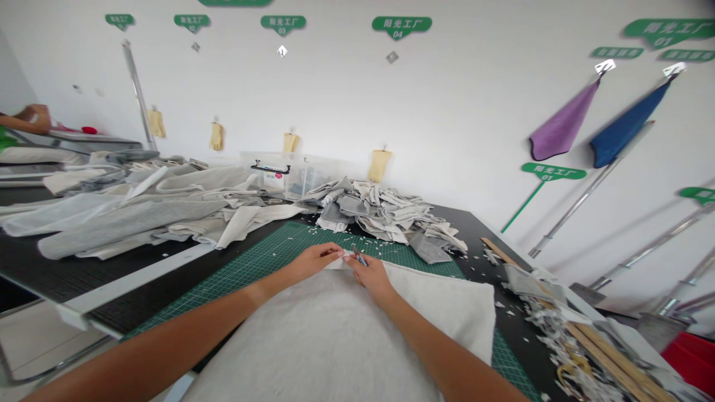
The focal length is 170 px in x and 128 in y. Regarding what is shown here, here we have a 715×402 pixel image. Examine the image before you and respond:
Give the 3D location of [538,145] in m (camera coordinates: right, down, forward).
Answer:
(1.082, -0.420, 1.000)

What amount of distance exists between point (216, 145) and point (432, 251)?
86.16 inches

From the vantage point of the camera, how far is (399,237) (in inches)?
25.30

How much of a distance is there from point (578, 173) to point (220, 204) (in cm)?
188.3

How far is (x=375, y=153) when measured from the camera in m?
1.27

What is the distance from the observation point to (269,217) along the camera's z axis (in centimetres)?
65.9

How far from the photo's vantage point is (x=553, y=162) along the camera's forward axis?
3.399ft

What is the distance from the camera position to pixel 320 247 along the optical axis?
41.4 cm

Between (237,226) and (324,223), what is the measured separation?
0.924 ft

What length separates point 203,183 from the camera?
66.5cm

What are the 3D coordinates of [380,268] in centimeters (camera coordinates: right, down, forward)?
(6.0, 20.6, 38.6)

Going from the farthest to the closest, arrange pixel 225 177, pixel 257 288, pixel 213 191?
pixel 225 177 > pixel 213 191 > pixel 257 288

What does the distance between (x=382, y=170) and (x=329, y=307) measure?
1.13m

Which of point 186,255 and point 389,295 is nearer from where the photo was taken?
point 389,295

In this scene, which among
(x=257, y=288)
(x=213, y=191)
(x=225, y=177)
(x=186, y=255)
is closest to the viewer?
(x=257, y=288)

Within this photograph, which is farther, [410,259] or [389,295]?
[410,259]

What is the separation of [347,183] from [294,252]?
1.413 ft

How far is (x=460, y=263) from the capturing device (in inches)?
22.66

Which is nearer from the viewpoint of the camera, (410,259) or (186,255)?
(186,255)

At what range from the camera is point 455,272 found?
51.9cm

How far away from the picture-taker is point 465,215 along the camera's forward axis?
116.2 centimetres

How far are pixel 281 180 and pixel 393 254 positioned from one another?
67.4cm

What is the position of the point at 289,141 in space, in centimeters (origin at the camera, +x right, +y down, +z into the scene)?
(-51.6, -61.0, 136.6)
